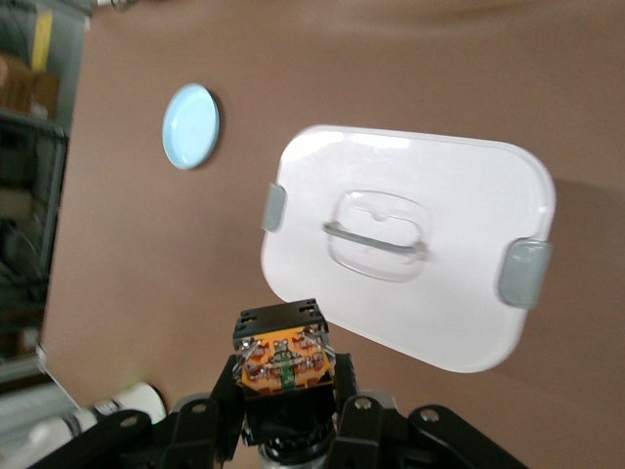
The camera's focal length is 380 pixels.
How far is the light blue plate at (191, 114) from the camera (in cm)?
86.4
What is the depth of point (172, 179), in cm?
90.7
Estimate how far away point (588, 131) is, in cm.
45.1
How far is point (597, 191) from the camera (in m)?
0.445
